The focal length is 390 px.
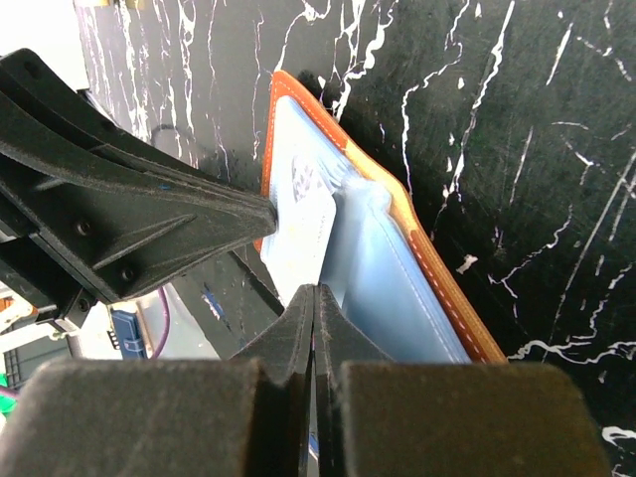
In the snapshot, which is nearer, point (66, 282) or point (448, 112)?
point (448, 112)

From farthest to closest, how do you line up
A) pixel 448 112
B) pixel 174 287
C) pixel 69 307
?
pixel 174 287 > pixel 69 307 > pixel 448 112

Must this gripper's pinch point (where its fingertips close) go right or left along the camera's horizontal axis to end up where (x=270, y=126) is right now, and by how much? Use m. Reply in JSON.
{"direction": "left", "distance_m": 0.021}

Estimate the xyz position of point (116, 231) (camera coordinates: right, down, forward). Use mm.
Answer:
(-89, -5, 171)

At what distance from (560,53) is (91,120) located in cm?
16.8

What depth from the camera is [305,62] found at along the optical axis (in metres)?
0.16

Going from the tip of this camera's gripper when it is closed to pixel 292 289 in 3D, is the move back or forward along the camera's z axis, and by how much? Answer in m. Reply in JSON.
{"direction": "forward", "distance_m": 0.021}

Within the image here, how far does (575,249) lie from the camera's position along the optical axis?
0.09 m

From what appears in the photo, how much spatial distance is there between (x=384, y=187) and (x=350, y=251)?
2.6 cm

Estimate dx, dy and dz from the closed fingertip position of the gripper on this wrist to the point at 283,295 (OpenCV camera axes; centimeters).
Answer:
(-1.5, 0.5, 3.4)

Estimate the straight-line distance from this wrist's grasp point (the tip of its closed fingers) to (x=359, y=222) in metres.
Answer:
0.04

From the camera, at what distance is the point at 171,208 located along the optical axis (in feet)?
0.55

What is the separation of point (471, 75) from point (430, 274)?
2.17 inches

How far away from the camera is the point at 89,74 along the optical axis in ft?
1.73

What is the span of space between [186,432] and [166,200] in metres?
0.15

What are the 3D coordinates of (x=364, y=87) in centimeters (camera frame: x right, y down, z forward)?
(1.6, -5.3, 13.4)

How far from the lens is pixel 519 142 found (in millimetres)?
97

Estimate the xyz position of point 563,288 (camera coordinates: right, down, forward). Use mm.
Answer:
(62, 12, 97)

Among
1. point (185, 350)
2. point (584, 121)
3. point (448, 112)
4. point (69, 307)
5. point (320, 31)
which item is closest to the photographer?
point (584, 121)

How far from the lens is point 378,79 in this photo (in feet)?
0.42

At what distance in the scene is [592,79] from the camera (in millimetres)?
81

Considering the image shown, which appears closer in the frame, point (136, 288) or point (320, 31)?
point (320, 31)

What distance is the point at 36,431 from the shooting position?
3.0 cm

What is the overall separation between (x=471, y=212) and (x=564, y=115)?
34 millimetres

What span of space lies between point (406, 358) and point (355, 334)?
0.115 feet

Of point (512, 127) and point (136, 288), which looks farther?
point (136, 288)

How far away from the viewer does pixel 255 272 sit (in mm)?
249
